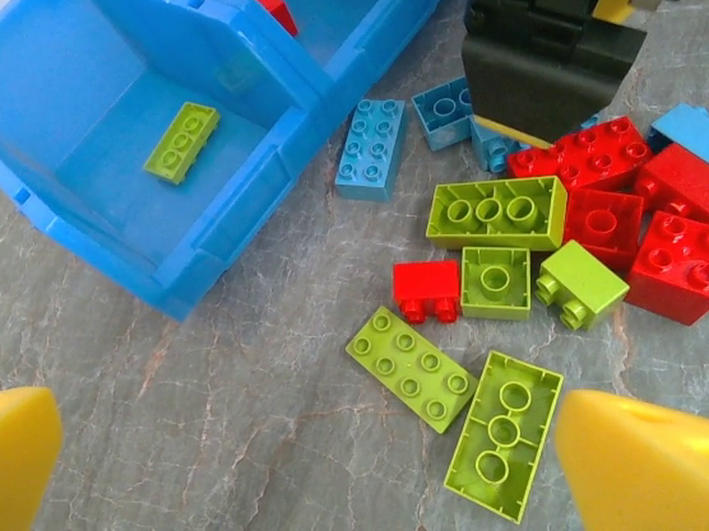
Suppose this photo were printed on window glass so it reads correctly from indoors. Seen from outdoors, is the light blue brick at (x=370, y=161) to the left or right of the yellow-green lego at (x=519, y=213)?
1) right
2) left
1) right
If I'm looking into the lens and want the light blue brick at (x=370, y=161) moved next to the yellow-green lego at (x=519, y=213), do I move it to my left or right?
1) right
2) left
2) left
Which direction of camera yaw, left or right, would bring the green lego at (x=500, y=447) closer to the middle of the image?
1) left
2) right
2) right
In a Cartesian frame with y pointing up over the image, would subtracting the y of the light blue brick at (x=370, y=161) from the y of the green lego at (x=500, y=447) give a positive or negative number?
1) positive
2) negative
2) negative
